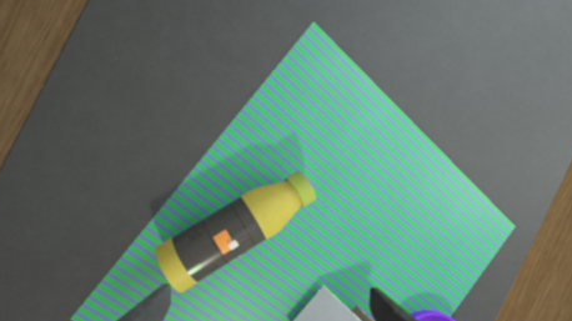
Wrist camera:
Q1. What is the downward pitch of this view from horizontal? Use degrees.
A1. 73 deg.

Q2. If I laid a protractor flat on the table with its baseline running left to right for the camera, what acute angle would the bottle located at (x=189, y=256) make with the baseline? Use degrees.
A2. 29 deg.

